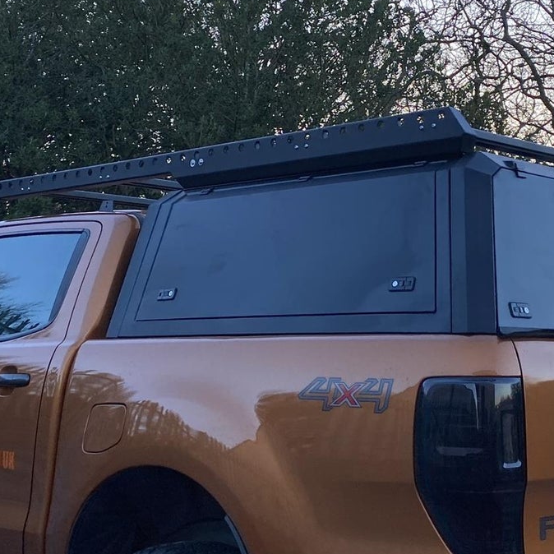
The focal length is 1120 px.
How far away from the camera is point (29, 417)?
3.93 meters

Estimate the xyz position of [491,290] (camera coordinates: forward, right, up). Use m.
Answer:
(2.90, 0.56, -0.04)

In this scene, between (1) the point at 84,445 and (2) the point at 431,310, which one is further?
(1) the point at 84,445

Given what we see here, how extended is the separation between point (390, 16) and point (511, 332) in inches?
328

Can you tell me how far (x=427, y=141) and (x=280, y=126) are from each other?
23.1 feet

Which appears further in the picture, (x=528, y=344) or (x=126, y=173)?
(x=126, y=173)

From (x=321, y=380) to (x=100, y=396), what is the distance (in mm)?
933

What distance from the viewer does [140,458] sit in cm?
350

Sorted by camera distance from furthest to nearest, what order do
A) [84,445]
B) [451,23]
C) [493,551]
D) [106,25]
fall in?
[451,23] > [106,25] > [84,445] > [493,551]

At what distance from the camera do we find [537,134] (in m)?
16.4

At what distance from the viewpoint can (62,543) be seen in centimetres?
380

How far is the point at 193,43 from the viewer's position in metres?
10.0

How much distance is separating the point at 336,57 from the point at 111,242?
6470mm

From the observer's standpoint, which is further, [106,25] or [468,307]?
[106,25]

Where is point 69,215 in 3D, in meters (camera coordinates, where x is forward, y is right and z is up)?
(4.37, -0.80, 0.24)

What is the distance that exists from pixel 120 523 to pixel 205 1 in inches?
282

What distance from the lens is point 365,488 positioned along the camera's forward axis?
9.65 ft

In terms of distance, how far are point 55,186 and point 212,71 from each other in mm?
5677

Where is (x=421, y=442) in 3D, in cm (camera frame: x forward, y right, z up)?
(283, 36, -41)

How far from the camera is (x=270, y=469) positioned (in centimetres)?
315

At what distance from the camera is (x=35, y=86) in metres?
10.1

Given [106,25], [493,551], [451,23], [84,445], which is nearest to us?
[493,551]

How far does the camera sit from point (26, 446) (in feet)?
12.9
